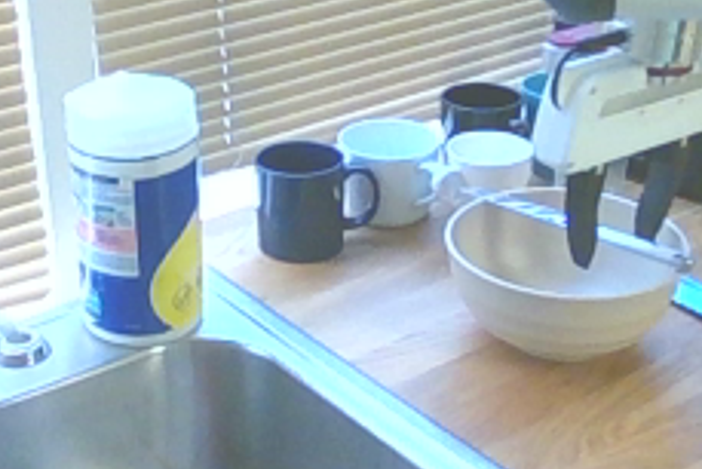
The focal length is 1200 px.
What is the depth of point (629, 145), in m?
0.885
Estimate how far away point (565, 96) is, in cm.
84.0
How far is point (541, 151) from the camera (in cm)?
86.4
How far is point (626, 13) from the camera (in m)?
0.744
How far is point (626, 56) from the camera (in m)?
0.853
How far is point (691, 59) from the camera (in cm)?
84.6
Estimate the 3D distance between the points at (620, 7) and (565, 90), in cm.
11.2
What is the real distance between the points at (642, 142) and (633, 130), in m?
0.018
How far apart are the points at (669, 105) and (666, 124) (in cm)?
1.5
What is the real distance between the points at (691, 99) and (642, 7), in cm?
20.3
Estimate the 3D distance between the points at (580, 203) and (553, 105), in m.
0.096
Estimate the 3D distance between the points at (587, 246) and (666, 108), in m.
0.119
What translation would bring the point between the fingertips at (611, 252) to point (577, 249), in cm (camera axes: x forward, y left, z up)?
-3.5, 3.9, 0.5
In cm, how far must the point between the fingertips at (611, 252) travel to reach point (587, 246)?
5.3
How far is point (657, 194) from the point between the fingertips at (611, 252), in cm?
5.9
